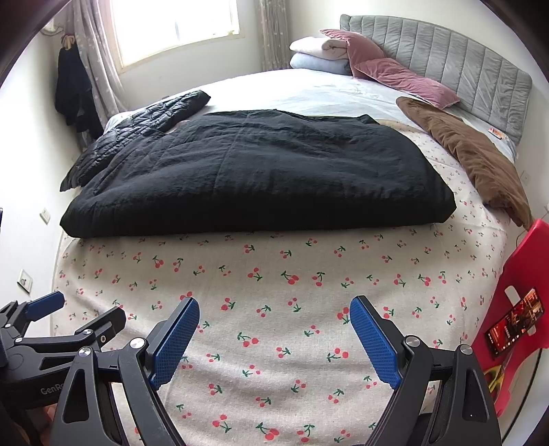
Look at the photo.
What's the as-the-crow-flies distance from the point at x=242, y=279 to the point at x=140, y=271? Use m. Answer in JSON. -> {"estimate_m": 0.129}
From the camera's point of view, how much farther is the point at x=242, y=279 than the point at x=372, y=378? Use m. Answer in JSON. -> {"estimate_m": 0.072}
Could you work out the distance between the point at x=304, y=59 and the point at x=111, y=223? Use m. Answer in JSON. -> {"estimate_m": 1.796}
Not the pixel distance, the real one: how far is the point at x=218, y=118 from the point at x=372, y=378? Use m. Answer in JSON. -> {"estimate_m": 0.488}
